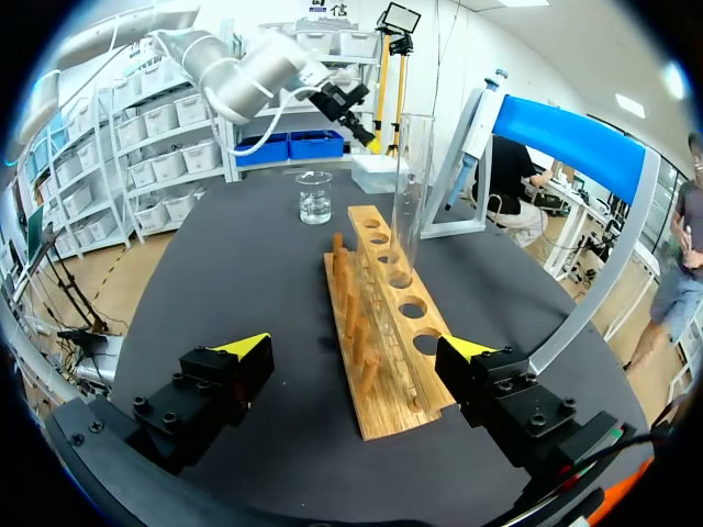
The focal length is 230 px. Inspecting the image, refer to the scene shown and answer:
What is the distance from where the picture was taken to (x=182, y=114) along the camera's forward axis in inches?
45.12

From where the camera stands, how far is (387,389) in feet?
0.57

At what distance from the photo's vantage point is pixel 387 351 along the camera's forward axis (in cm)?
20.3

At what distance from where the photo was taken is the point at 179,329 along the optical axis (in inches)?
8.38

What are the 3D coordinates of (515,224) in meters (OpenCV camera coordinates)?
(1.082, -0.219, 1.294)

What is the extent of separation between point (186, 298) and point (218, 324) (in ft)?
0.26

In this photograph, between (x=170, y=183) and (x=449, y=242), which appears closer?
(x=449, y=242)

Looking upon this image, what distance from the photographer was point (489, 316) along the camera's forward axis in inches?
10.02

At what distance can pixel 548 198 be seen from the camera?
7.555 feet

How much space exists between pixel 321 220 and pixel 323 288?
0.17 metres

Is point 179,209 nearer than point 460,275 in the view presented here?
No

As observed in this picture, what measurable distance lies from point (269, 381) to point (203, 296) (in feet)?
0.52

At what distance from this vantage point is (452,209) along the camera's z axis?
50.1 cm

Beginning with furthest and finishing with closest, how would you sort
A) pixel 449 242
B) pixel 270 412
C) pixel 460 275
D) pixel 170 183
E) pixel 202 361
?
pixel 170 183 → pixel 449 242 → pixel 460 275 → pixel 270 412 → pixel 202 361

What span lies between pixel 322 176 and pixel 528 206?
1574mm

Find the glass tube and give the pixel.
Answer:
[413, 181]

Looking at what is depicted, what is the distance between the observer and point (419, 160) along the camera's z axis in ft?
0.40

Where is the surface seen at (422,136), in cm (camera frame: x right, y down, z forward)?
(3.7, -6.6, 11.2)
